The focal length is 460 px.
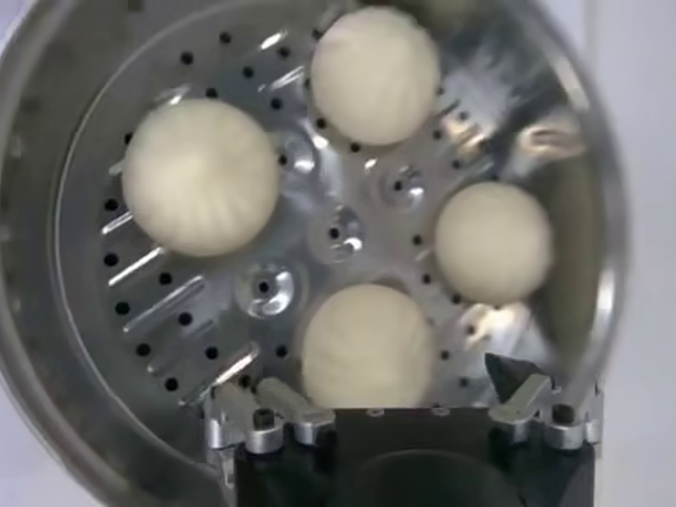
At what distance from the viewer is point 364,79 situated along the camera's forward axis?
0.23 meters

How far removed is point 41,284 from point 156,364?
2.46 inches

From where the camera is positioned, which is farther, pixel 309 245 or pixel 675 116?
pixel 675 116

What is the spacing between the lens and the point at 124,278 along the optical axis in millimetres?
237

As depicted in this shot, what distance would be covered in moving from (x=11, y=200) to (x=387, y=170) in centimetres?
18.3

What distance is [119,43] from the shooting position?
23.0 centimetres

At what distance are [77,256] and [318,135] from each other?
0.14m

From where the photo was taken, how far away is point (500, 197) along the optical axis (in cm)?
25.3

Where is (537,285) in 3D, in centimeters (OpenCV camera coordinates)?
(11.5, 1.9, 25.4)

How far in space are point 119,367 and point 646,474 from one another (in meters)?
0.39

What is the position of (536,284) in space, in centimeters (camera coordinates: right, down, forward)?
(11.4, 1.8, 25.2)

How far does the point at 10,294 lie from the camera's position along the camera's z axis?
0.17 m

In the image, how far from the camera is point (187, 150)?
0.20 metres

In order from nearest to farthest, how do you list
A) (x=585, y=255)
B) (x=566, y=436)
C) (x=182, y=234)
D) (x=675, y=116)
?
(x=566, y=436), (x=182, y=234), (x=585, y=255), (x=675, y=116)

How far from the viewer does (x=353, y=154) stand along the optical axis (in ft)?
0.90

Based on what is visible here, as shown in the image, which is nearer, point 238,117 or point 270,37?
point 238,117

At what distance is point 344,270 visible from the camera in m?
0.27

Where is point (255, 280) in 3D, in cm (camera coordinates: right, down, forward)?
(-4.4, 1.5, 25.3)

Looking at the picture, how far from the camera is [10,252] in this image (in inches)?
7.01

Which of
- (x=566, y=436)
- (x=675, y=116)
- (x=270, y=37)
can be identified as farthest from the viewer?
(x=675, y=116)

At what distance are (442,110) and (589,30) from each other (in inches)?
12.09

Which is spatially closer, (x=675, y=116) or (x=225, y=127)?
(x=225, y=127)

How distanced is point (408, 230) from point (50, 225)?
0.18 meters
